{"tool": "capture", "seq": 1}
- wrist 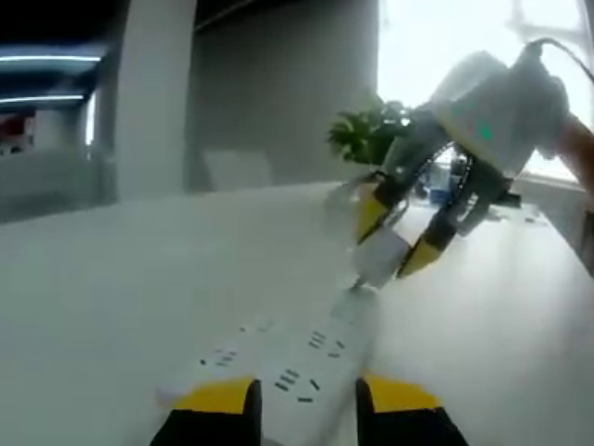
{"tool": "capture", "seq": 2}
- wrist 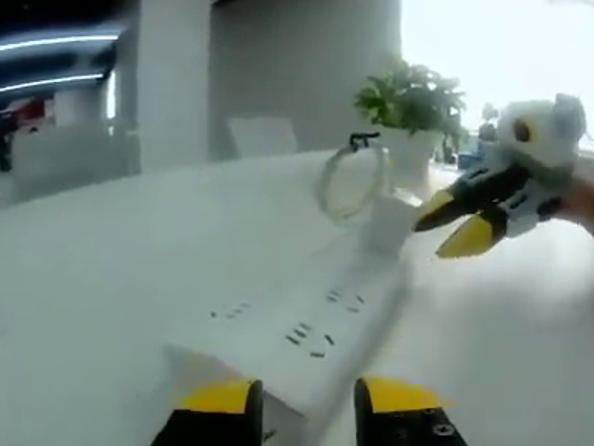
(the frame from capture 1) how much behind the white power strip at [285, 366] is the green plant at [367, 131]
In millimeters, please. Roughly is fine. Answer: The camera's distance to the green plant at [367, 131] is greater than its distance to the white power strip at [285, 366] by 745 millimetres.
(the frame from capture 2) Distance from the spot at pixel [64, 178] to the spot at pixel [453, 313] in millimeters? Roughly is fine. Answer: From the spot at pixel [453, 313] to the spot at pixel [64, 178] it is 1160 millimetres.
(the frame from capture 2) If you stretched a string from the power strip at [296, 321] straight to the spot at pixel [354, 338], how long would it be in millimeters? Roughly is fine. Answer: From the power strip at [296, 321] to the spot at pixel [354, 338] it is 33 millimetres.
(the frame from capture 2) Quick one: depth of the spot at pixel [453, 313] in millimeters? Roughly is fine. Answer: The range from the camera to the spot at pixel [453, 313] is 220 millimetres.
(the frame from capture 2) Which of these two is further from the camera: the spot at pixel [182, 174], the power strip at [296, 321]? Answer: Given the spot at pixel [182, 174] and the power strip at [296, 321], the farther one from the lens is the spot at pixel [182, 174].
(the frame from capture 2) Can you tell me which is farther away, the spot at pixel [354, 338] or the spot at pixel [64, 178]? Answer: Between the spot at pixel [64, 178] and the spot at pixel [354, 338], the one that lies farther from the camera is the spot at pixel [64, 178].
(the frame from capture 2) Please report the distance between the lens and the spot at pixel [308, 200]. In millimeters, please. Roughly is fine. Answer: The z-distance from the camera to the spot at pixel [308, 200] is 545 millimetres.
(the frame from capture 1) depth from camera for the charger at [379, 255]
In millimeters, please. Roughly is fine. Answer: The distance from the camera to the charger at [379, 255] is 271 millimetres.
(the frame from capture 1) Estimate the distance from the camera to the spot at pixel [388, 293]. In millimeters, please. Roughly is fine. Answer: The distance from the camera to the spot at pixel [388, 293] comes out to 348 millimetres.
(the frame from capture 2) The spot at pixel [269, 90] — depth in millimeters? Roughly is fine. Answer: In camera coordinates, the spot at pixel [269, 90] has a depth of 2944 millimetres.
